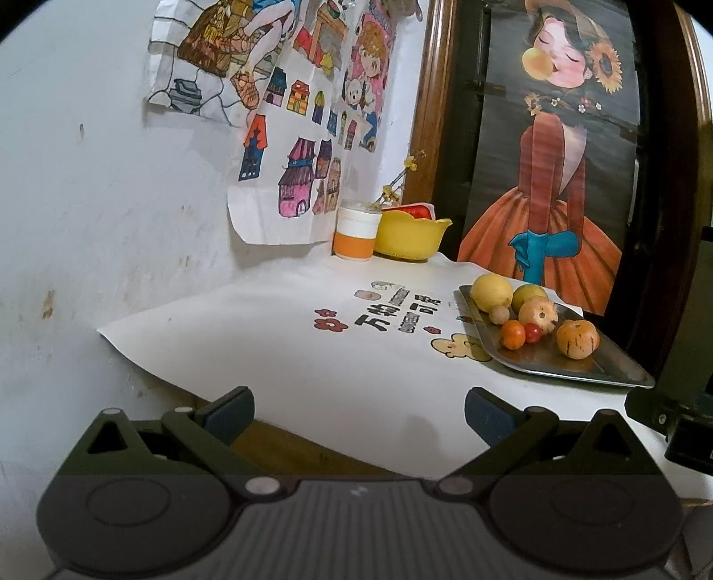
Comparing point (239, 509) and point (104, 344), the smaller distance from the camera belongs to point (239, 509).
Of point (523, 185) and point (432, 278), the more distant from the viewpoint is point (523, 185).
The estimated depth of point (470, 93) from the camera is 85.9 centimeters.
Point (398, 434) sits 16.7 centimeters from the camera.
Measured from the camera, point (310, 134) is 40.2 centimeters away.
